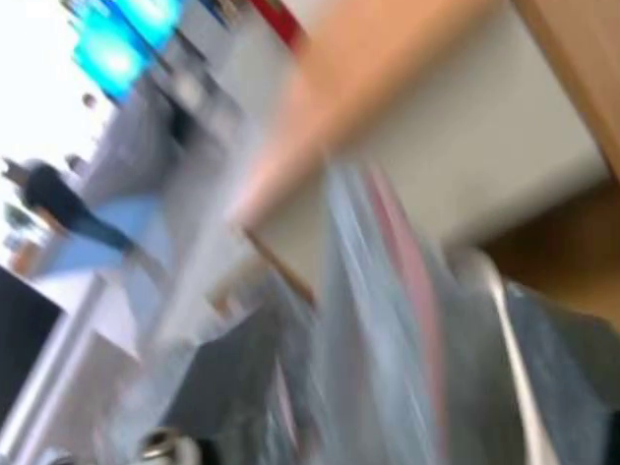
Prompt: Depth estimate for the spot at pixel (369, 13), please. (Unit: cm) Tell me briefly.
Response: Approximately 50.1 cm.

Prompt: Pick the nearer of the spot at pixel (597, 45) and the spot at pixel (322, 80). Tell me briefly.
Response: Should be the spot at pixel (597, 45).

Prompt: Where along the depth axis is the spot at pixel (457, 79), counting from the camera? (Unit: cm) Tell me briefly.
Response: Depth: 39.0 cm.

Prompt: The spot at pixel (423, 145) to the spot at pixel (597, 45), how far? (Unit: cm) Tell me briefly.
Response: Looks like 15.7 cm.

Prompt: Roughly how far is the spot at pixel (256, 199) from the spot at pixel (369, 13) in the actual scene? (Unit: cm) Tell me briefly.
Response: approx 19.3 cm

